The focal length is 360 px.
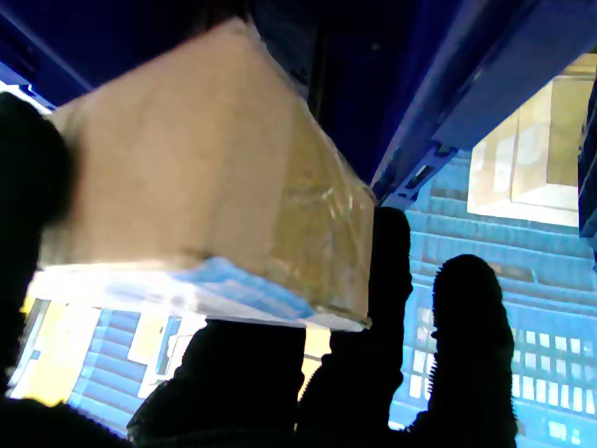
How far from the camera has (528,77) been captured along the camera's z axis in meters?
0.09

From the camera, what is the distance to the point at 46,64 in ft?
0.53

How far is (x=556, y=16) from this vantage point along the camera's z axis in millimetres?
75

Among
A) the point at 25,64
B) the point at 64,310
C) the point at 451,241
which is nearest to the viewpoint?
the point at 25,64

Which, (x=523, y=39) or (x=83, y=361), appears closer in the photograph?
(x=523, y=39)

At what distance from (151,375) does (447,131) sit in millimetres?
308

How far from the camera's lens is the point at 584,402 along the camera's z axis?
0.827 feet

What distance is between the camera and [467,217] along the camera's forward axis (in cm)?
30.8

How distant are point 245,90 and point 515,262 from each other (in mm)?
294

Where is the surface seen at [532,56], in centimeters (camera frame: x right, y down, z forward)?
(5.3, -3.8, 8.7)

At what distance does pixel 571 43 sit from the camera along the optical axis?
81mm

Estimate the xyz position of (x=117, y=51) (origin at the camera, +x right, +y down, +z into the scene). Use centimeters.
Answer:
(-10.5, -10.0, 19.8)

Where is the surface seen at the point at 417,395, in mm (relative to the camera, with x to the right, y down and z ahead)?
(86, 126, 268)

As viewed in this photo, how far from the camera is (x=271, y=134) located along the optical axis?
66 mm

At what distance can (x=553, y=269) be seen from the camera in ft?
0.94

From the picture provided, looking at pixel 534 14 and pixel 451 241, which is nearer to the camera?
pixel 534 14

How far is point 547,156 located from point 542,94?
5.9 cm

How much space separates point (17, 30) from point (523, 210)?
1.147 ft

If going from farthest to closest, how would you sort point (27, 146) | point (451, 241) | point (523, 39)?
point (451, 241)
point (523, 39)
point (27, 146)

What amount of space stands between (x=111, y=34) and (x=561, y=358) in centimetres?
35.6

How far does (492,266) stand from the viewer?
292 mm

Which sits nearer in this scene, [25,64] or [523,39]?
[523,39]

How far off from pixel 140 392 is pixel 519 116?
413mm
